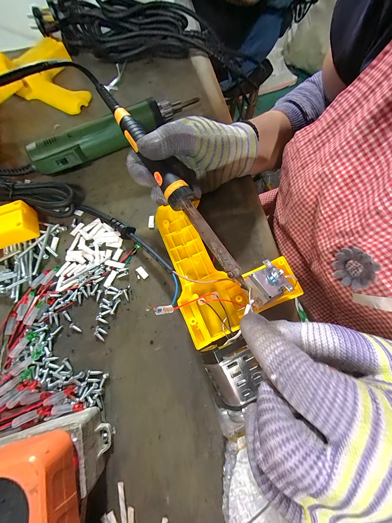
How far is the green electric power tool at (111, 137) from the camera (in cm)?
27.0
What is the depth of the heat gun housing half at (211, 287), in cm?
20.4
